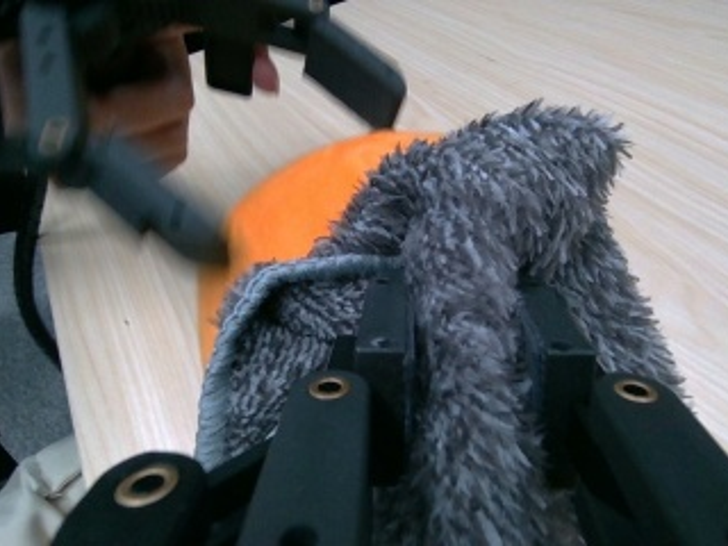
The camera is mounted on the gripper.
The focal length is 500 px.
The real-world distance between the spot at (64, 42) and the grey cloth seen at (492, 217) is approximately 13.1 centimeters.
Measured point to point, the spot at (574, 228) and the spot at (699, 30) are 40.8 centimeters apart.
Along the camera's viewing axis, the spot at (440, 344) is 7.8 centimeters out.
